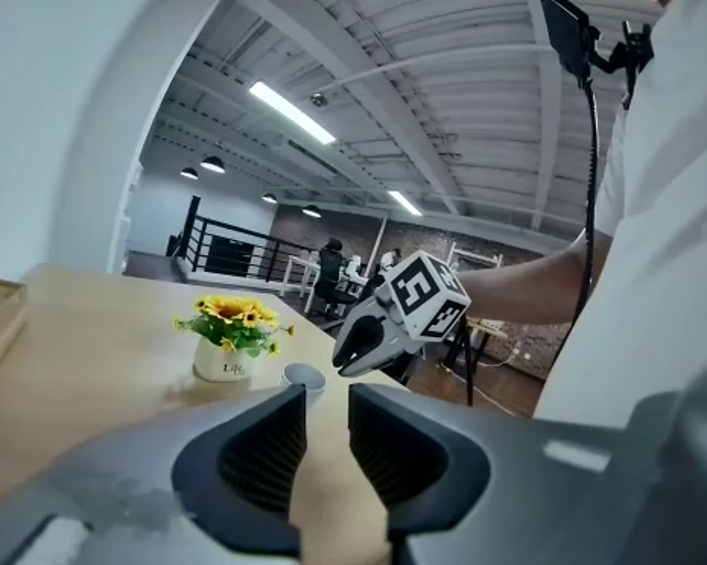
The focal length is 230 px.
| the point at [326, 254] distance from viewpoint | 295.6 centimeters |
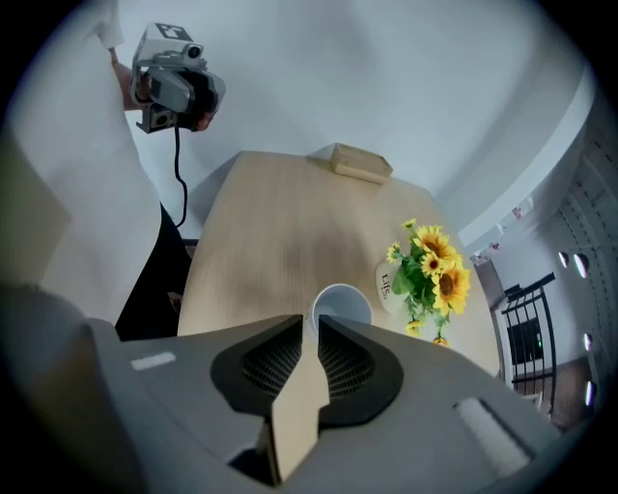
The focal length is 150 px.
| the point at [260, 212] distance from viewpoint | 34.5 centimeters |
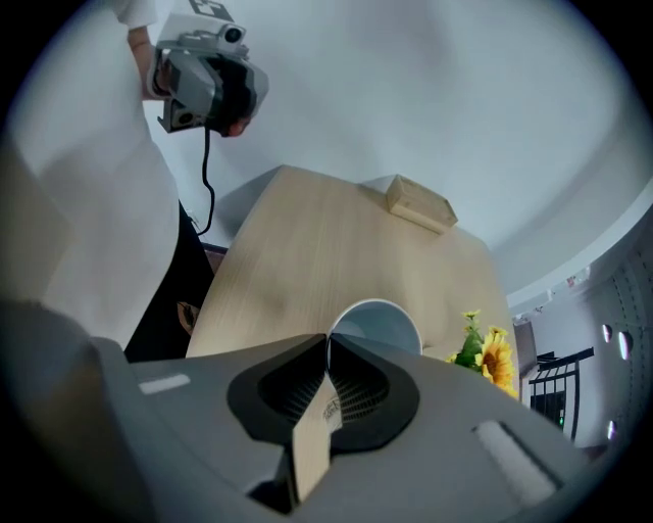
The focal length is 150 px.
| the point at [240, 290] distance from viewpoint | 24.3 centimeters |
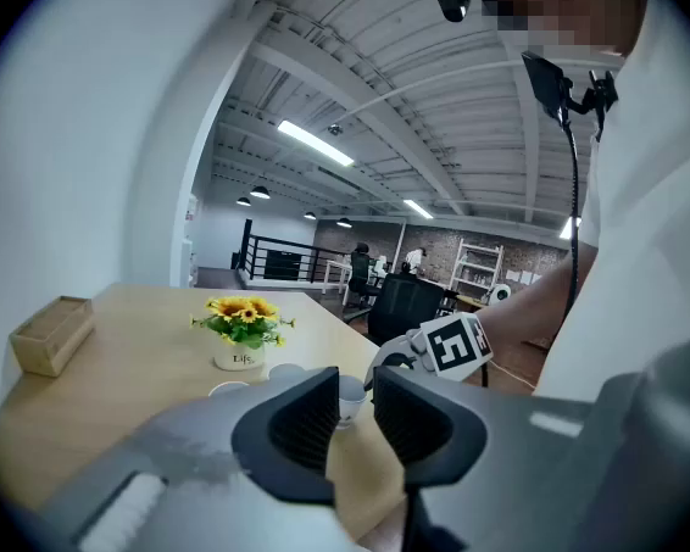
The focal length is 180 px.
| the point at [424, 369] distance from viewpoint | 23.2 centimeters |
